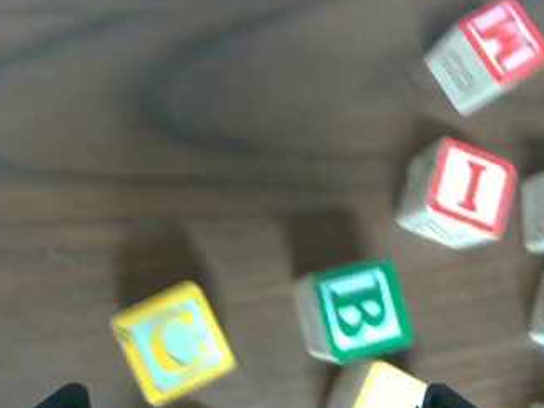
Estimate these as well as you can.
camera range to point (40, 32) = 8.5 inches
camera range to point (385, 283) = 7.4 inches
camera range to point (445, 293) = 8.8 inches
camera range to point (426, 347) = 8.5 inches
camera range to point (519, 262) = 9.2 inches
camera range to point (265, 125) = 8.8 inches
